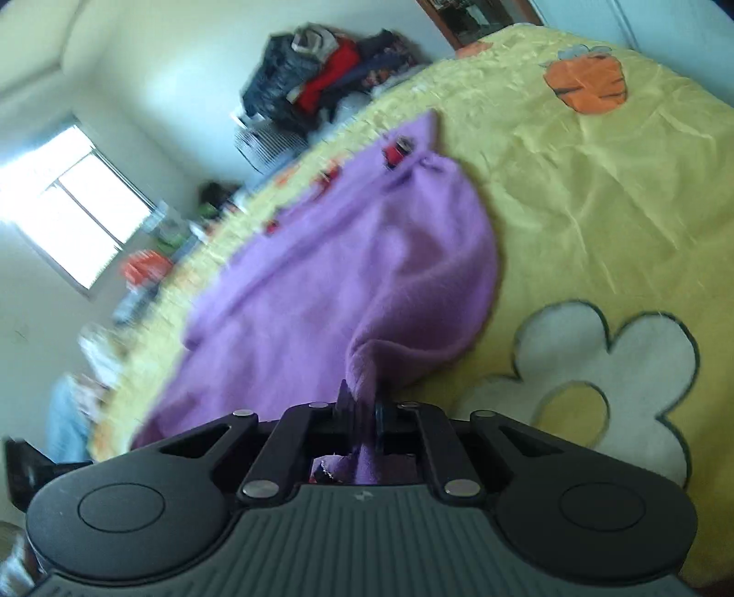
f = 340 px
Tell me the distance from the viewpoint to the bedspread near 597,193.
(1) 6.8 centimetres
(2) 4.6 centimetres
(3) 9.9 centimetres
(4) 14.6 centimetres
(4) 14.6 centimetres
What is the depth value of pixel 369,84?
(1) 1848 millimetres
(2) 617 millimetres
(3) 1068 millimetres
(1) 1848 millimetres
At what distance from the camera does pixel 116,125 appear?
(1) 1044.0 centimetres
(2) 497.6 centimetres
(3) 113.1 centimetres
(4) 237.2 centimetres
(4) 237.2 centimetres
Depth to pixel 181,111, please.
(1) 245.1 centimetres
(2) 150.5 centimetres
(1) 245.1 centimetres
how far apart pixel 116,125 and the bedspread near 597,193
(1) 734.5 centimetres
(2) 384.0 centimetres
(2) 384.0 centimetres
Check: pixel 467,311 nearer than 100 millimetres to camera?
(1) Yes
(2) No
(2) No
